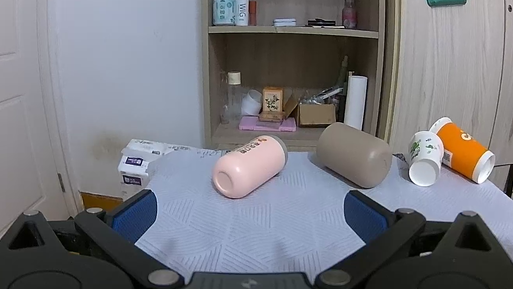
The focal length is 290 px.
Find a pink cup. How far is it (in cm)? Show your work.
Location: (249, 166)
Endpoints: (237, 148), (262, 183)
Size in the image = sqrt((262 - 237)**2 + (183 - 148)**2) = 43 px
Real size ~ 6.0 cm
Distance from the camera = focal length * real size / size in the image = 290 * 6.0 / 43 = 40.5 cm
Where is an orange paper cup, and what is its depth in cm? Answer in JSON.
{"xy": [466, 155], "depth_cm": 40.4}
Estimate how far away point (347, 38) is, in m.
0.966
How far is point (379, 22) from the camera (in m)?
0.698
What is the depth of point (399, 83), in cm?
67.8
